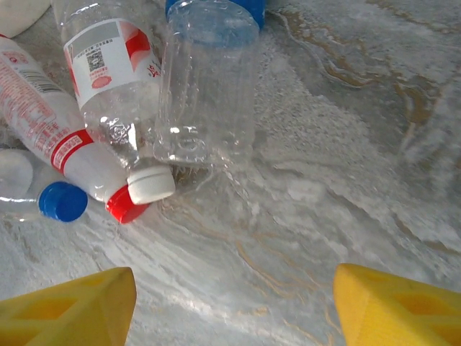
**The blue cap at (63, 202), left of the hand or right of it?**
left

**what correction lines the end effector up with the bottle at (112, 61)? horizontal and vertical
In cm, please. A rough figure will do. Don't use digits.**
left eight centimetres, up six centimetres

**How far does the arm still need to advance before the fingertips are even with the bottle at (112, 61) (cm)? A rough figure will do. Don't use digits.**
thirteen centimetres

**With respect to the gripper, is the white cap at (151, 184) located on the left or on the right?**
left

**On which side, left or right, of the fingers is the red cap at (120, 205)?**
left

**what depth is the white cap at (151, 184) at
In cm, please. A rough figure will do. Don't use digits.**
nineteen centimetres

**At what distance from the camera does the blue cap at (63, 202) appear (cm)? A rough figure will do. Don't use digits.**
twenty-one centimetres

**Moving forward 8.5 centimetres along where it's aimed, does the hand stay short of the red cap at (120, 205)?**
yes

